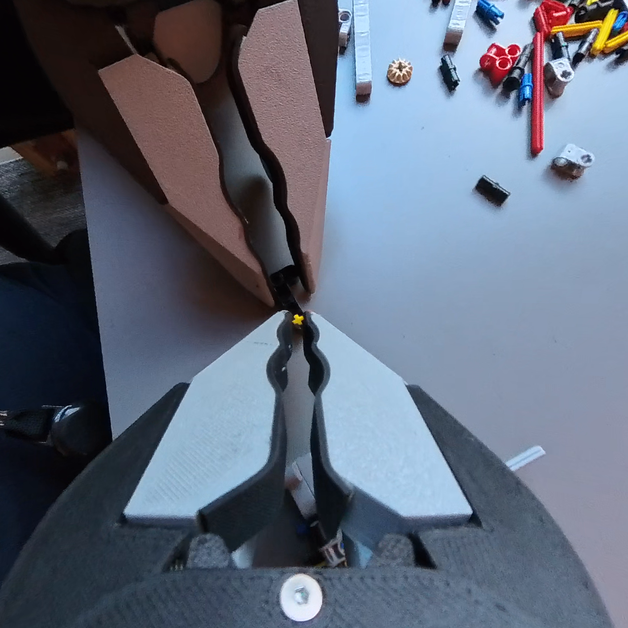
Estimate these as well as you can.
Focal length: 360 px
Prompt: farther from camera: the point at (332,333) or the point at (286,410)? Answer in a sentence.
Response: The farther one is the point at (286,410).

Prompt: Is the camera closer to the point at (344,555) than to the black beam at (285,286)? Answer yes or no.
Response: Yes

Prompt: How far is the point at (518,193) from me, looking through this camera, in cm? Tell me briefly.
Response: Around 18.6 cm.

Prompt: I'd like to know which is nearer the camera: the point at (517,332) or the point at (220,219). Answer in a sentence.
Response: That would be the point at (220,219).

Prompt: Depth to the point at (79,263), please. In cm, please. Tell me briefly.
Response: Looks like 30.6 cm.

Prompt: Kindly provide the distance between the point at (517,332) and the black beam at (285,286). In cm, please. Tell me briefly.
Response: Estimated: 10.9 cm.

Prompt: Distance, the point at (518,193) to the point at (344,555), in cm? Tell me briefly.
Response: Approximately 18.2 cm.

